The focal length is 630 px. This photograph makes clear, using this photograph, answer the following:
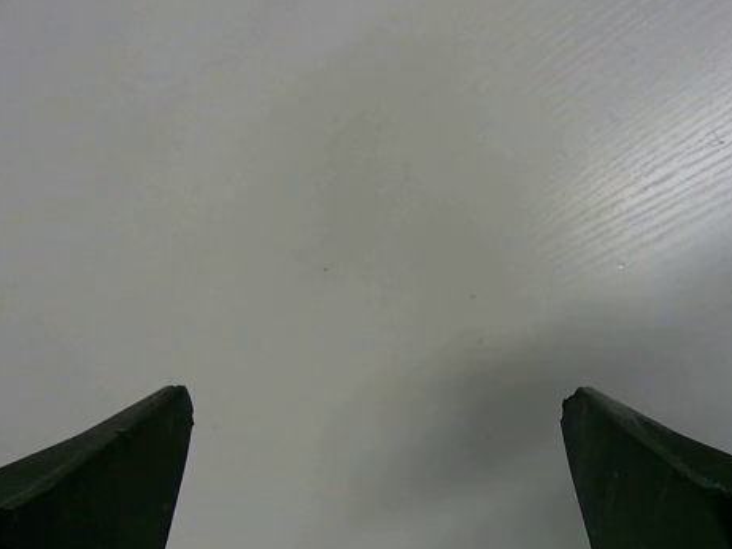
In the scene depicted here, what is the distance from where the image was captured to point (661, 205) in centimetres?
23.8

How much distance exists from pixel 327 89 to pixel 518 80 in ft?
0.30

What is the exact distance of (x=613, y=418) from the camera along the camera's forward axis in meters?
0.12

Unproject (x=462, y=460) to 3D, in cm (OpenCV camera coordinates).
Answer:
(4.5, 8.6, 28.2)

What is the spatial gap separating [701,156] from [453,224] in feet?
0.33

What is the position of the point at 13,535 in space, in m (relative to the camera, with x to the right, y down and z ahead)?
(-0.044, 0.033, 0.077)

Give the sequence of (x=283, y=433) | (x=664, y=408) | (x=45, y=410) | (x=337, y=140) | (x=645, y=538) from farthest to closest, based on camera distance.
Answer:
(x=45, y=410) > (x=283, y=433) > (x=337, y=140) > (x=664, y=408) > (x=645, y=538)

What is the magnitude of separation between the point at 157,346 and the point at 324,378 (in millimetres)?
115

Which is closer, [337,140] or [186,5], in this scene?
[337,140]

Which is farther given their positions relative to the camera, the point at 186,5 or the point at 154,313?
the point at 154,313

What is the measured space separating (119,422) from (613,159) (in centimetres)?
20.7

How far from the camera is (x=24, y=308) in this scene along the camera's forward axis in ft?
1.38

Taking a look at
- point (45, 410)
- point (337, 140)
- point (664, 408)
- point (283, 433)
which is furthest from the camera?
point (45, 410)

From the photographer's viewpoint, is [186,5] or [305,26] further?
[186,5]

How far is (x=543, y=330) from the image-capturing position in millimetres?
262

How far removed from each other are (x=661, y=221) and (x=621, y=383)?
0.218 feet

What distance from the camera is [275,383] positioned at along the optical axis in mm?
328

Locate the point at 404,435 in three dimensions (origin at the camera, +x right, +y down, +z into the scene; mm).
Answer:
(18, 77, 294)

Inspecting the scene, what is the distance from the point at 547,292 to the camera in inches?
10.27

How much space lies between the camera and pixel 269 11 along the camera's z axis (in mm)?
317

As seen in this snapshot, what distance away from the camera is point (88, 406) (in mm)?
399

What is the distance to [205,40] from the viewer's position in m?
0.34

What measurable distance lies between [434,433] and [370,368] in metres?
0.04
